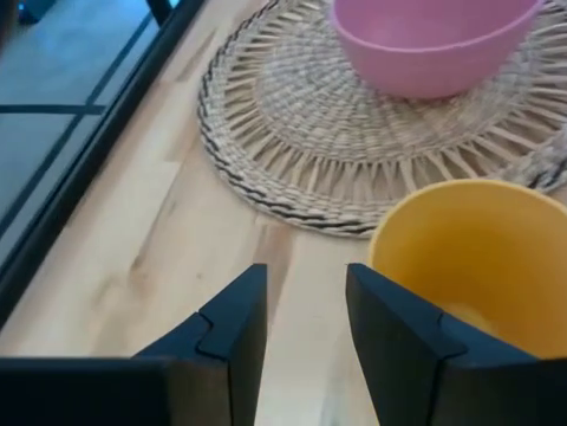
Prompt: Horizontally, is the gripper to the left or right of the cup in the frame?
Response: left

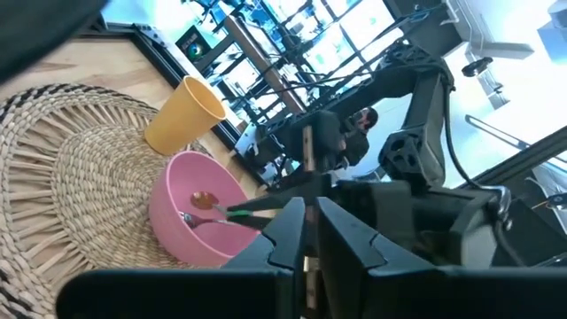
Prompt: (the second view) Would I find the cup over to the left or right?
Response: left

